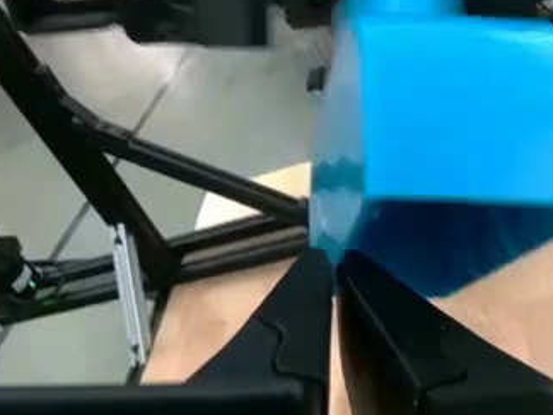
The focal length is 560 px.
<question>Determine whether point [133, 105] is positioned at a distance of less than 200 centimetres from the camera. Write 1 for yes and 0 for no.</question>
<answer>0</answer>
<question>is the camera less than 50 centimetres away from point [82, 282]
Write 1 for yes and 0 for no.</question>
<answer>0</answer>
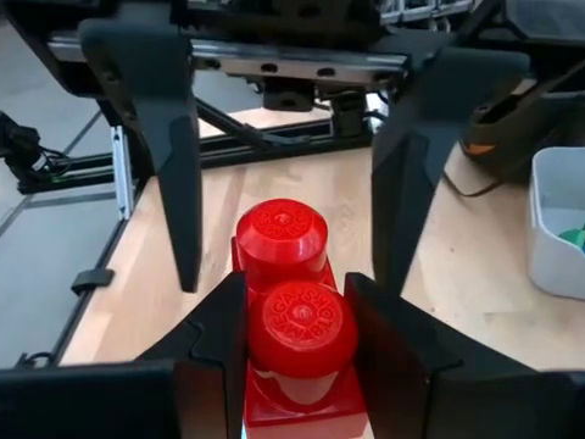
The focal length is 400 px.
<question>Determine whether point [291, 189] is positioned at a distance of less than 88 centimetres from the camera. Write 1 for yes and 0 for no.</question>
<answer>1</answer>
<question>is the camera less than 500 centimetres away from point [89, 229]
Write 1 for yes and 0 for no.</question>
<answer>1</answer>
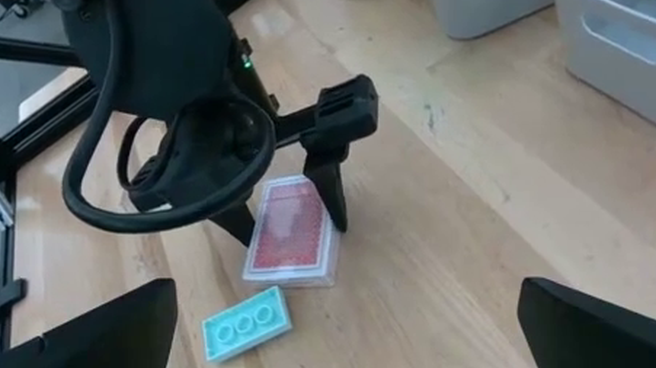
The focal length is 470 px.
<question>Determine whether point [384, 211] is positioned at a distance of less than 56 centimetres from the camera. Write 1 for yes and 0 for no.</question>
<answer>1</answer>
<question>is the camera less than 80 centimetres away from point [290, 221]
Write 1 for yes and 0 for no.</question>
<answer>1</answer>
